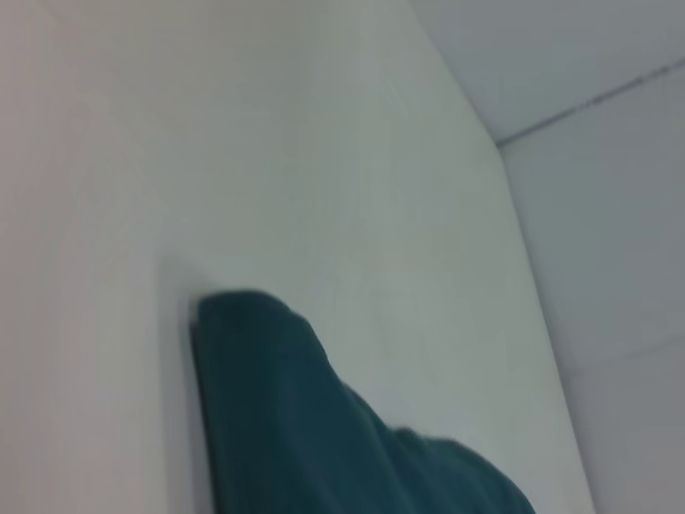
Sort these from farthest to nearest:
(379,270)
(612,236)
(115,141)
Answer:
(612,236), (379,270), (115,141)

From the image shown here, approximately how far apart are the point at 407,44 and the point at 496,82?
227 millimetres

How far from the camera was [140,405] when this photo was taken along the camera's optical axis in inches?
11.65

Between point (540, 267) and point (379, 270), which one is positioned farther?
point (540, 267)

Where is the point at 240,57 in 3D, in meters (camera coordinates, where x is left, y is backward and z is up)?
(0.058, -0.502, 0.115)

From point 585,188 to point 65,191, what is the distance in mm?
904

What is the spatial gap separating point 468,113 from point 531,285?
237 mm

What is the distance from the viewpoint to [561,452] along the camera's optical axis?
0.865 meters

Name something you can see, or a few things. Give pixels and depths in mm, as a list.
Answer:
- shirt [343, 489]: 319 mm

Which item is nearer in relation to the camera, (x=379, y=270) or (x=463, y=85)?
(x=379, y=270)

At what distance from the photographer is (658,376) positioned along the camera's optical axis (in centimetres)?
93.5

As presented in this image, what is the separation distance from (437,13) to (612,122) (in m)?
0.282

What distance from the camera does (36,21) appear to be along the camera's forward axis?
0.331 m

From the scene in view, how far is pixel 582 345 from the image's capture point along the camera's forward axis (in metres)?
1.009

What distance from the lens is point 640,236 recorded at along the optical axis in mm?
1028

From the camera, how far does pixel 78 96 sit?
1.103 feet

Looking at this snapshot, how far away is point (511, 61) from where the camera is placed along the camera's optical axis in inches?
43.21

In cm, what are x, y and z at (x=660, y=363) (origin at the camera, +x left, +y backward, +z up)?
(-34.9, -94.0, -11.7)
